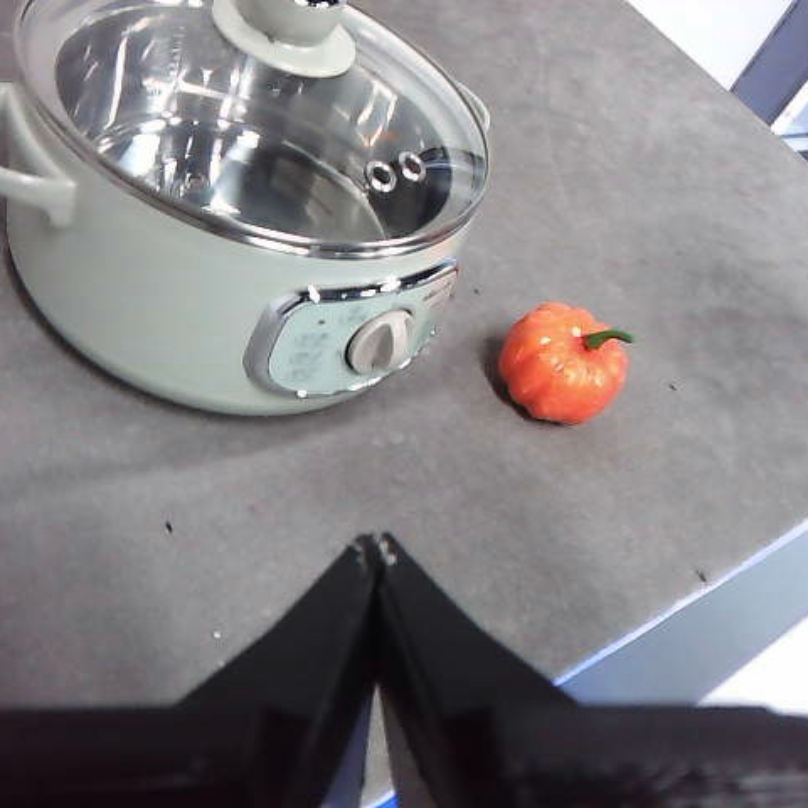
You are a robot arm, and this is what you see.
If a curtain were drawn across the photo starting from the left edge, would the orange pumpkin be hidden before the centre is?

No.

Suppose the gripper grabbed at its current spot and missed the orange pumpkin; from the camera's view, was the miss to the right or left of the orange pumpkin?

Left.

